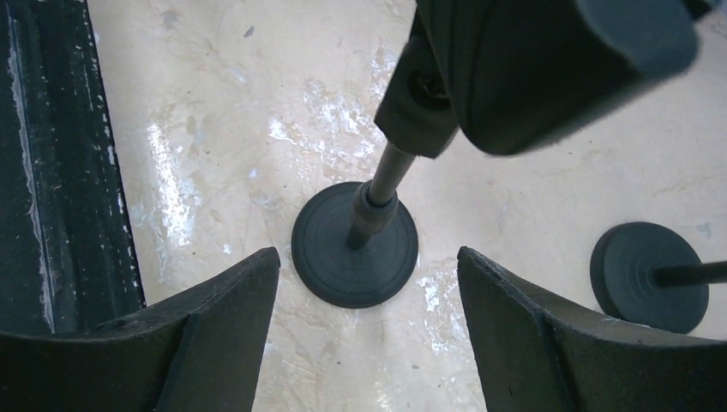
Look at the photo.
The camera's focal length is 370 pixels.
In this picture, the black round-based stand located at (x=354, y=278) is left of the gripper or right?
left

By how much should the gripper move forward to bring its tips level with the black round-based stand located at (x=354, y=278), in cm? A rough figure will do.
9 cm

